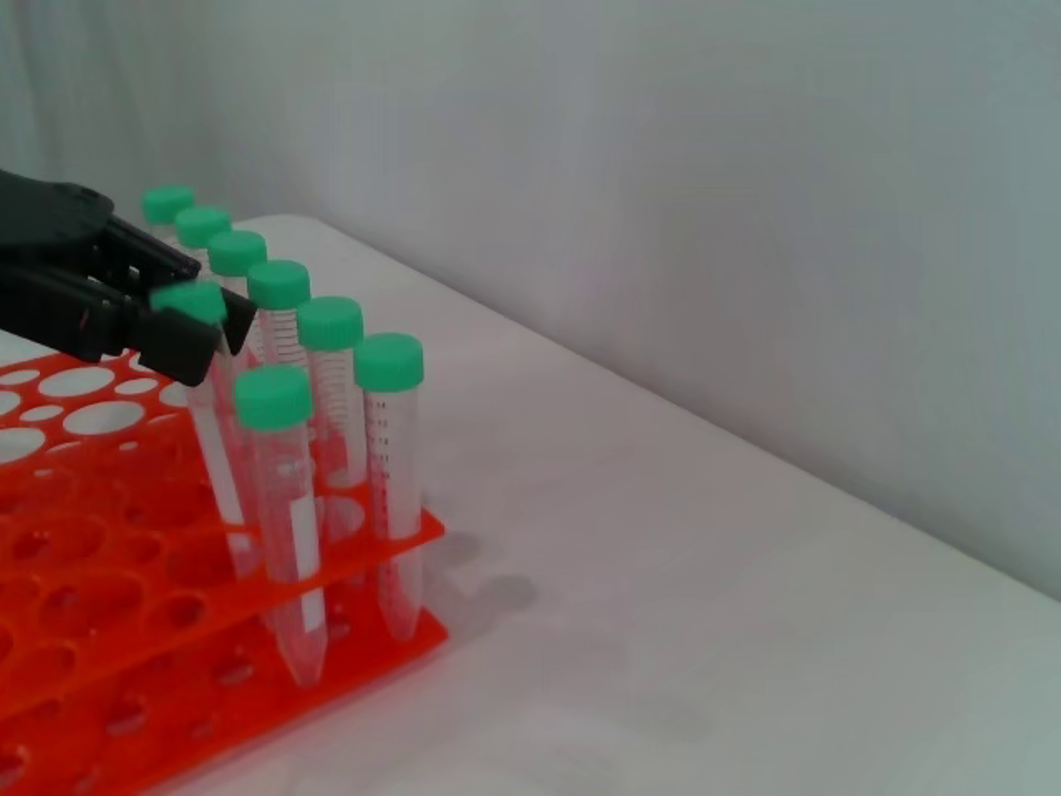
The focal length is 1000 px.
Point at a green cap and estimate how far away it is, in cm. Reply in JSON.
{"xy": [388, 360], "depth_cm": 29.3}
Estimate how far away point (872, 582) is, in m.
0.425
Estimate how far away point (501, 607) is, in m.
0.401
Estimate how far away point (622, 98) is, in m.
0.502
